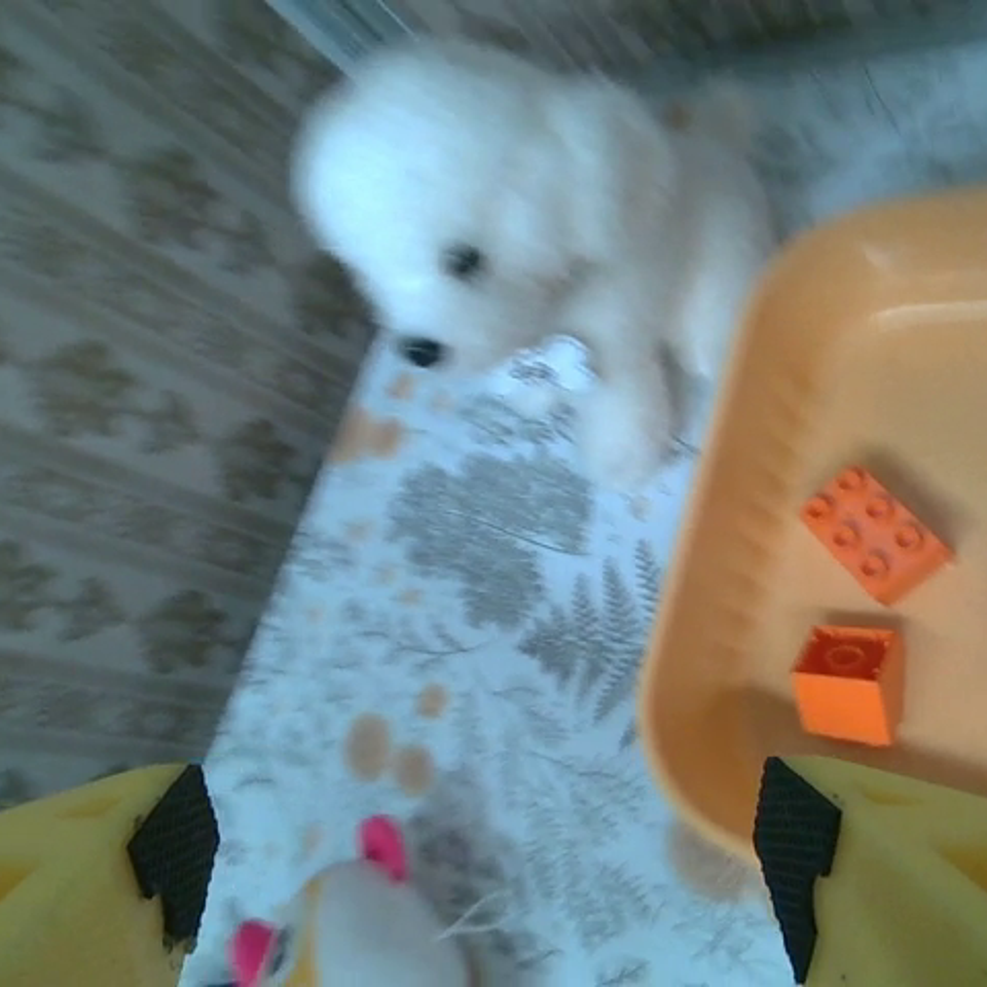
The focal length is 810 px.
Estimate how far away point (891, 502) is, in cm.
30.5
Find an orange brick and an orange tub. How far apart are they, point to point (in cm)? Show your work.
Orange brick: pixel (885, 545), depth ~ 30.2 cm
Orange tub: pixel (934, 340), depth ~ 33.2 cm
Gap in the image plane ~ 9.1 cm
Depth gap = 33.2 - 30.2 = 3.0 cm
Straight-line distance = sqrt(gap in the image plane**2 + depth gap**2) = sqrt(9.1**2 + 3.0**2) = 9.6 cm
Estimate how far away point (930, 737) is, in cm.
29.1
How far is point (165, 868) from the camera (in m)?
0.080
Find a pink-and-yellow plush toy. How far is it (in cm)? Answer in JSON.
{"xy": [358, 926], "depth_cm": 34.7}
